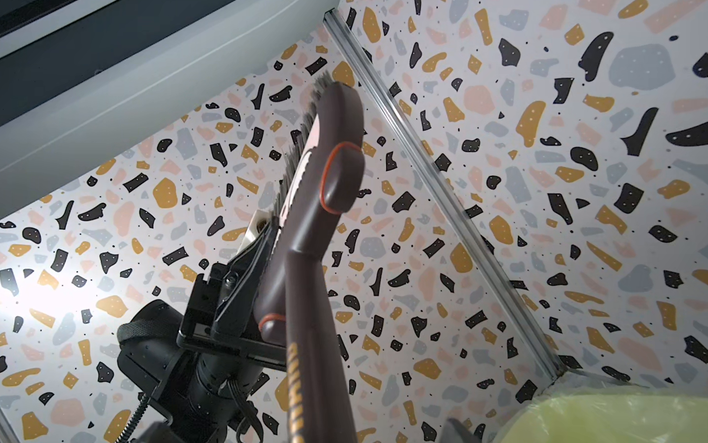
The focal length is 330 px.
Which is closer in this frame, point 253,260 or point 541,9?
point 253,260

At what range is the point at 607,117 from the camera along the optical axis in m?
0.51

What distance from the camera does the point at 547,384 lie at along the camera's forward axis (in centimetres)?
82.8

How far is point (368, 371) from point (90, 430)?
0.58 m

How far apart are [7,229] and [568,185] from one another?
1.05 metres

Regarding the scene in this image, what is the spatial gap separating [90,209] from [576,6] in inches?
34.70

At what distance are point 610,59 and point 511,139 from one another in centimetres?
17.8

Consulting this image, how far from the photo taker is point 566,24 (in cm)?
49.6

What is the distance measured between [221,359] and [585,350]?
77.4 centimetres

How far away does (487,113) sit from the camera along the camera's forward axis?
654mm

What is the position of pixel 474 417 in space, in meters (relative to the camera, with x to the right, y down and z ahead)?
(0.268, 0.421, 0.780)

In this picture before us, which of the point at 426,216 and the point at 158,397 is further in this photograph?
the point at 426,216

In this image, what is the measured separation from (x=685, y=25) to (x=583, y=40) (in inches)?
3.71

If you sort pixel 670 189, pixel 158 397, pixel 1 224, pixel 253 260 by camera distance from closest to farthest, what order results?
pixel 253 260, pixel 158 397, pixel 670 189, pixel 1 224

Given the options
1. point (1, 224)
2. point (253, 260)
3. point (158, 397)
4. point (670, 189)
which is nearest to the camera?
point (253, 260)

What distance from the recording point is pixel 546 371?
828mm

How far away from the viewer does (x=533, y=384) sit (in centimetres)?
82.9

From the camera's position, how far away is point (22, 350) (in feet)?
1.80

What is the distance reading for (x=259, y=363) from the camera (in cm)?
23.0

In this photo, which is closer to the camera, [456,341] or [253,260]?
[253,260]

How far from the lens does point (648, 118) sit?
18.83 inches

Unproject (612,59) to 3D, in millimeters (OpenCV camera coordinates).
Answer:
(309, -182, 477)

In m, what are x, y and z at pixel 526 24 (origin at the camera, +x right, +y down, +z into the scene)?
(0.235, -0.257, 0.534)
